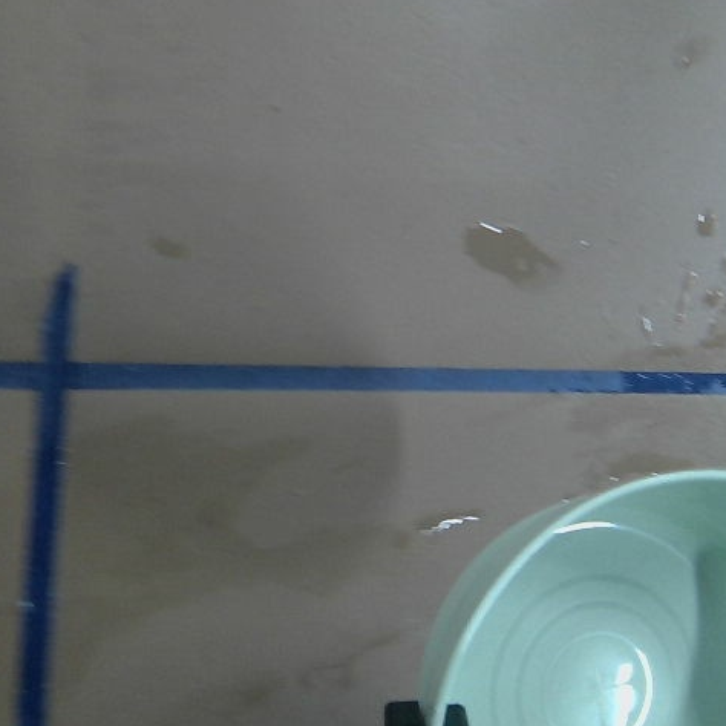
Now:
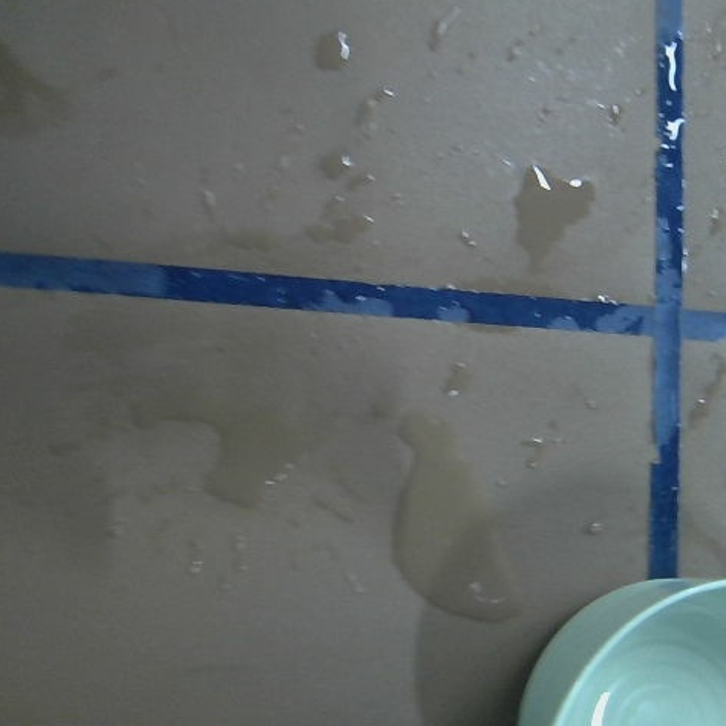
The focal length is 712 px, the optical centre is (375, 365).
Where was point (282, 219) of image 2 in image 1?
[686, 335]
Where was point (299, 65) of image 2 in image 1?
[689, 231]
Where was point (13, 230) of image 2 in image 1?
[535, 354]
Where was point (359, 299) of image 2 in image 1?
out of view
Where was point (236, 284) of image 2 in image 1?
[664, 380]
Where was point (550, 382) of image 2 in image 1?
out of view
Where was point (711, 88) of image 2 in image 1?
out of view
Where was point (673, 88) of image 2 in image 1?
out of view
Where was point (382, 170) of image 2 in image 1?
out of view
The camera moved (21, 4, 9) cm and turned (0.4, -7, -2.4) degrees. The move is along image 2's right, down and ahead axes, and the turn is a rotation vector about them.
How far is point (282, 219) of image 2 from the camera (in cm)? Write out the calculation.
Same point in image 1: (686, 335)
Lens distortion: small
Corrected for the turn = (686, 335) rotated by (-0.4, 7, 2.4) degrees = (797, 354)
Disparity in x = 797 − 282 = 515 px
Pixels from centre = 797 − 375 = 422 px
Depth = (focal length × move right − pixels from centre × move ahead) / disparity = (712 × 21 − 422 × 9) / 515 = (14952 − 3798) / 515 = 11154 / 515 = 21.7 cm
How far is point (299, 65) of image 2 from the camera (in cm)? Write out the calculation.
Same point in image 1: (689, 231)
Lens distortion: small
Corrected for the turn = (689, 231) rotated by (-0.4, 7, 2.4) degrees = (805, 244)
Disparity in x = 805 − 299 = 506 px
Pixels from centre = 805 − 375 = 430 px
Depth = (focal length × move right − pixels from centre × move ahead) / disparity = (712 × 21 − 430 × 9) / 506 = (14952 − 3870) / 506 = 11082 / 506 = 21.9 cm
